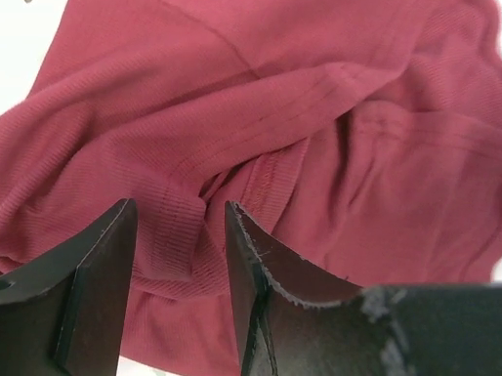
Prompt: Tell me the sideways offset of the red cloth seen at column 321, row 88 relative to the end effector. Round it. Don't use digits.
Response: Right by six centimetres

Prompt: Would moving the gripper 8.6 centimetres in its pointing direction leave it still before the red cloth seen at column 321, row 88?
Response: No

